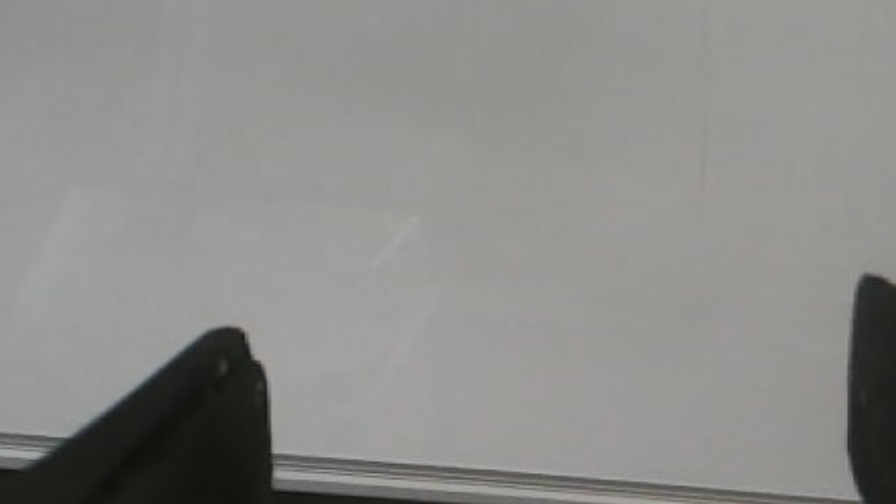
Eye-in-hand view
the rail located at [573, 488] along-axis offset from the fingertips: 26 centimeters.
gripper-frame up/down to the rail located at [573, 488]: Down 23 centimeters.
